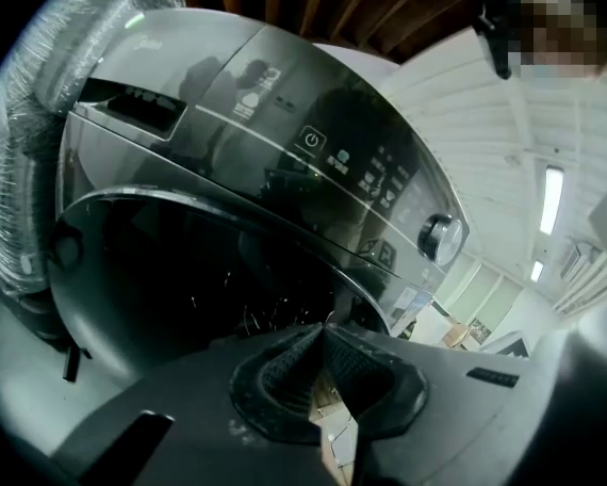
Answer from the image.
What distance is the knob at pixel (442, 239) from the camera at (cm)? 14.4
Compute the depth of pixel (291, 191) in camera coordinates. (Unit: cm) 11.2
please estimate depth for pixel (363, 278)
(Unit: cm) 15.4
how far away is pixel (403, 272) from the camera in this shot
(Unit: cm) 16.7
